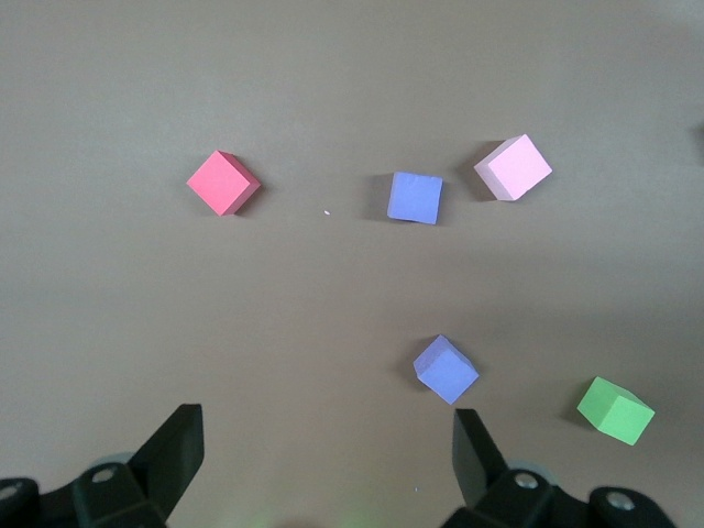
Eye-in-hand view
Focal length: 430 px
checking depth order, pixel (x=18, y=419) or the red block at (x=223, y=184) nearer the camera?
the red block at (x=223, y=184)
What's the z-distance of pixel (x=378, y=274) from the camera?
approximately 24.6 inches
For this photo, is the purple block at (x=446, y=369) or pixel (x=66, y=505) closer to the camera?
pixel (x=66, y=505)
Tell me how far it is between the red block at (x=223, y=184) and the purple block at (x=446, y=369).
approximately 15.0 inches
Work out how far the green block at (x=615, y=411) is from the camera's viewpoint.
approximately 23.2 inches
